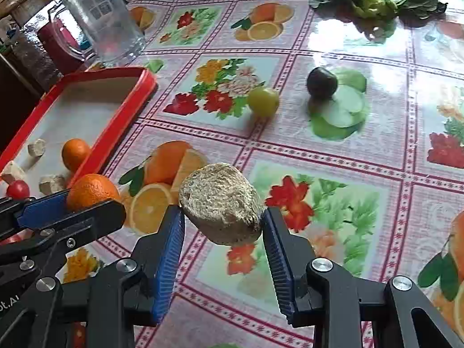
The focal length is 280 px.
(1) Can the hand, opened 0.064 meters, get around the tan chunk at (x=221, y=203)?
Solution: Yep
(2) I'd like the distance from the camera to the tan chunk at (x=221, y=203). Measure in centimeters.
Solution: That's 11.1 centimeters.
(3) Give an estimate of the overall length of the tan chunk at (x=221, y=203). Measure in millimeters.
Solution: Estimated 41 millimeters.
